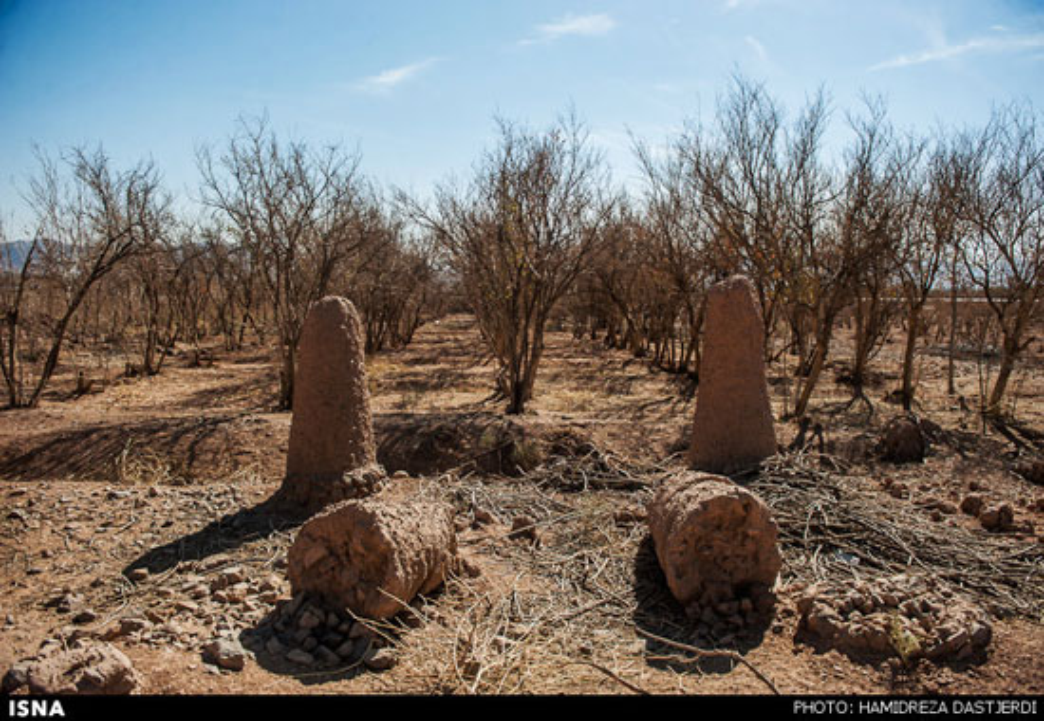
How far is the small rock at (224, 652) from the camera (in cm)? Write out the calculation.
Edge pixels: (201, 654), (248, 654)
Physical size ≈ 23.7 cm
Size in the image = 248 - 201 = 47 px
Focal length ≈ 680 px
Distance = focal length · physical size / size in the image = 680 · 23.7 / 47 = 342.9 cm
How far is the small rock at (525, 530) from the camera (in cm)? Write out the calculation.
Edge pixels: (509, 535), (538, 535)
Physical size ≈ 24.3 cm
Size in the image = 538 - 509 = 29 px
Distance = focal length · physical size / size in the image = 680 · 24.3 / 29 = 569.8 cm
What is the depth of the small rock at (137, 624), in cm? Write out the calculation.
Edge pixels: (119, 625), (151, 624)
Physical size ≈ 17.5 cm
Size in the image = √((151 - 119)² + (625 - 624)²) = 32 px
Distance = focal length · physical size / size in the image = 680 · 17.5 / 32 = 371.9 cm
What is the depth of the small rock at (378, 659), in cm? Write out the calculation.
Edge pixels: (364, 664), (397, 655)
Physical size ≈ 18.1 cm
Size in the image = √((397 - 364)² + (664 - 655)²) = 34 px
Distance = focal length · physical size / size in the image = 680 · 18.1 / 34 = 362.0 cm
